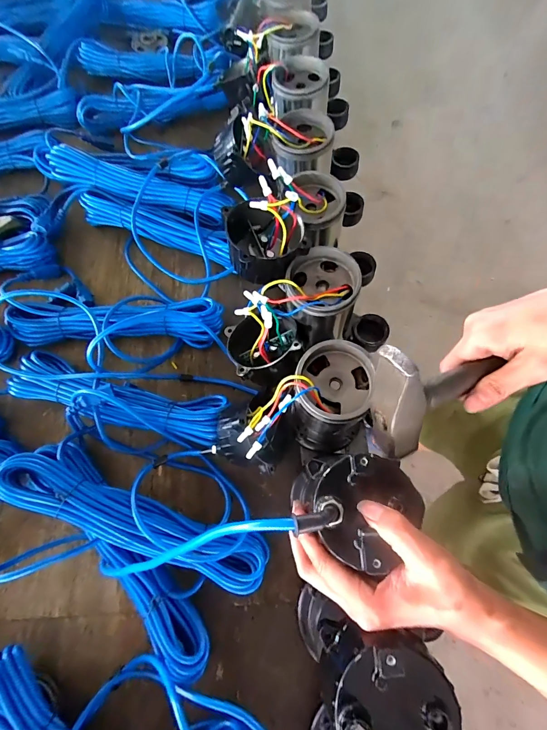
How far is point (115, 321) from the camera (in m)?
0.541
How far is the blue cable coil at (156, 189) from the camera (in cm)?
63.9
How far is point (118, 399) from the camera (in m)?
0.477
